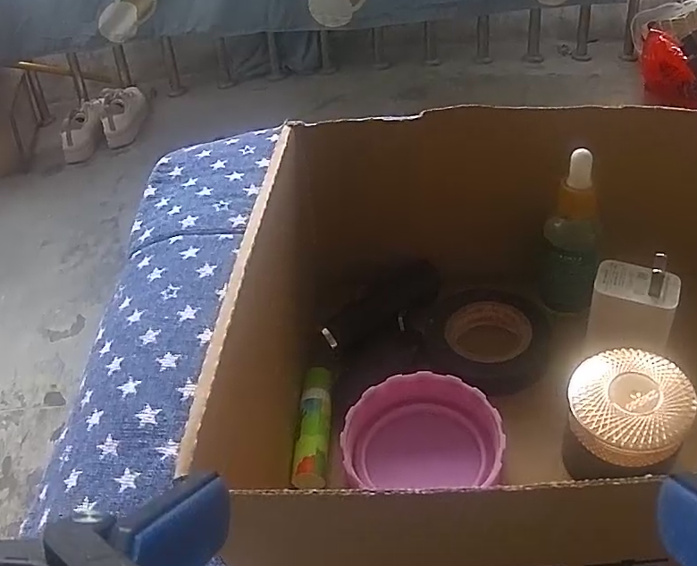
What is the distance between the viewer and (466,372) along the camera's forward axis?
317mm

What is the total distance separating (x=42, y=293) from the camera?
1.245 meters

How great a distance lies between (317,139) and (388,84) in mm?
1463

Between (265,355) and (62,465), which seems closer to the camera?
(265,355)

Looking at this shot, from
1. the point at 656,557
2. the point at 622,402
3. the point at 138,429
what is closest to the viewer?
the point at 656,557

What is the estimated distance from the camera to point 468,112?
0.323 m

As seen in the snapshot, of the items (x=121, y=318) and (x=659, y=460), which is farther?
(x=121, y=318)

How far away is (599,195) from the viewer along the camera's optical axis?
0.339 m

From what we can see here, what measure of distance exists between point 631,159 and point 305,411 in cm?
21.1

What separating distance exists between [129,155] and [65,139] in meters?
0.199

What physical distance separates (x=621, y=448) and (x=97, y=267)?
3.990ft

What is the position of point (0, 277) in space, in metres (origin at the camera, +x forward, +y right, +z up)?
(1.307, -0.758, 0.021)

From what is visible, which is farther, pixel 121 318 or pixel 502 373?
pixel 121 318

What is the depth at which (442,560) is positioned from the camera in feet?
0.642

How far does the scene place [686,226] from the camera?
0.343 meters

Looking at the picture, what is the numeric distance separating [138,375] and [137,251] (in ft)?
0.464

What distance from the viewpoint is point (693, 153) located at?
0.317 metres

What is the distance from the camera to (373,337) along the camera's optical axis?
349 millimetres

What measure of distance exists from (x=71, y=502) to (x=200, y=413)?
168mm

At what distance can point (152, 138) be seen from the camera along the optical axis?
5.493 ft

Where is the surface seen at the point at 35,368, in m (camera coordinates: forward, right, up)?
(1.091, -0.563, -0.143)

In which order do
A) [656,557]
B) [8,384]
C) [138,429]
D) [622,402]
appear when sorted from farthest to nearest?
[8,384] → [138,429] → [622,402] → [656,557]

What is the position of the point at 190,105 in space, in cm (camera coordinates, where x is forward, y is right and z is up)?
(178.6, -44.8, 49.2)
